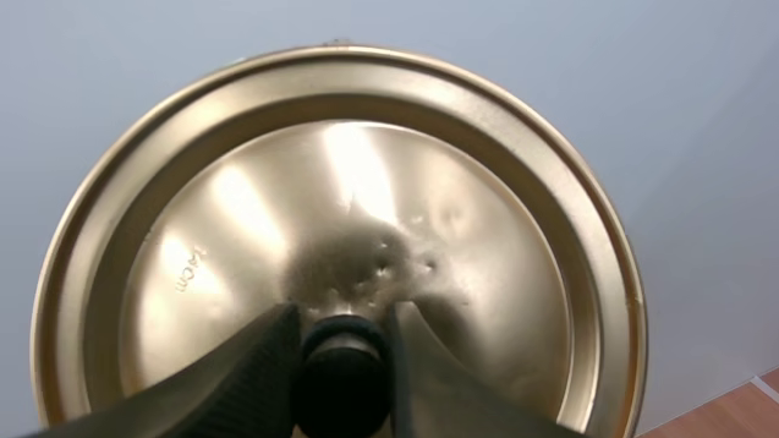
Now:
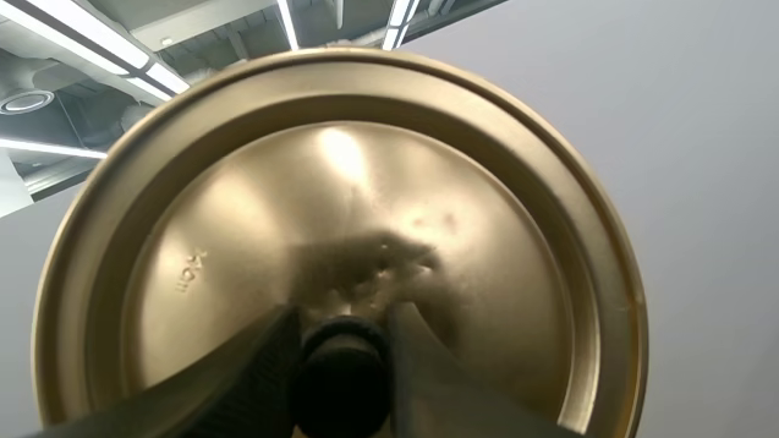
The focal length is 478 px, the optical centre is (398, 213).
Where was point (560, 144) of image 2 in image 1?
moved
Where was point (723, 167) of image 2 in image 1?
out of view
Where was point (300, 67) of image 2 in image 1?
moved
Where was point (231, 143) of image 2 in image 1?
moved
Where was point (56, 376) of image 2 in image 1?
moved
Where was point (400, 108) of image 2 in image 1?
moved
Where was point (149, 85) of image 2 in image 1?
out of view
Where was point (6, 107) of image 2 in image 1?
out of view
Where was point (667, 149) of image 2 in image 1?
out of view
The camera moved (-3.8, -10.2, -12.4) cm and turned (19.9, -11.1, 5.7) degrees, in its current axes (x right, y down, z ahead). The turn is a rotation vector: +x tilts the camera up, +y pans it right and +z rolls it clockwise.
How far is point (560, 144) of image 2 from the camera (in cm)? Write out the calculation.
In image 1: it moved, so can't triangulate
Depth ≈ 15.1 cm
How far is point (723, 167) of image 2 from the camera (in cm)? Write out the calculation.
In image 1: out of view, so can't triangulate
Depth ≈ 45.4 cm
